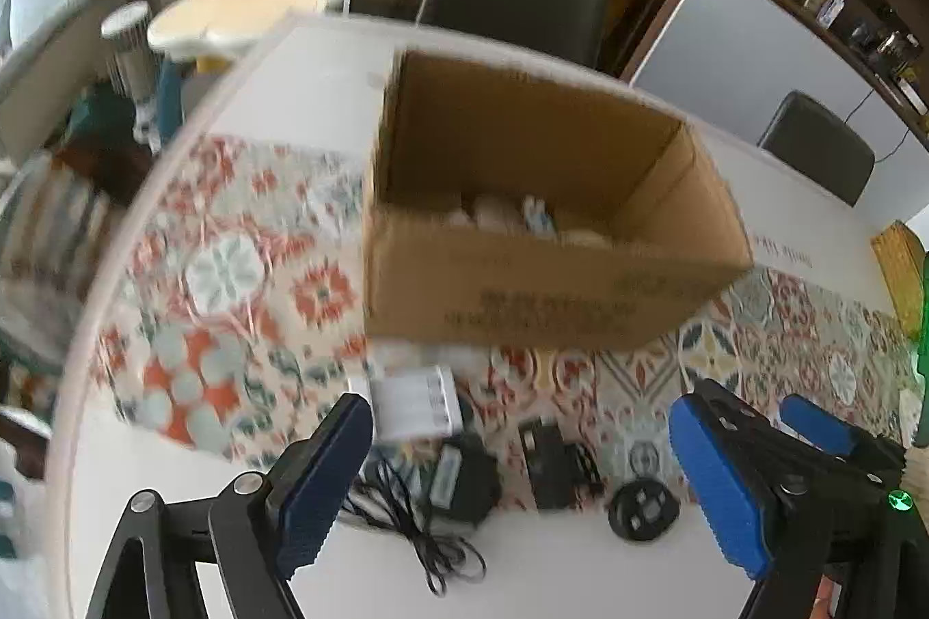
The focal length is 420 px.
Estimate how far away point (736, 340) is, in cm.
41.9
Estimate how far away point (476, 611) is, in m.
0.225
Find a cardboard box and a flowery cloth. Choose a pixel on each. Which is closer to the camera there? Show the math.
Cardboard box: pixel (463, 130), depth ~ 30.6 cm
Flowery cloth: pixel (231, 337), depth ~ 26.1 cm
Depths: 26.1 < 30.6
Closer to the camera: flowery cloth
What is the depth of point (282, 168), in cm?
34.4
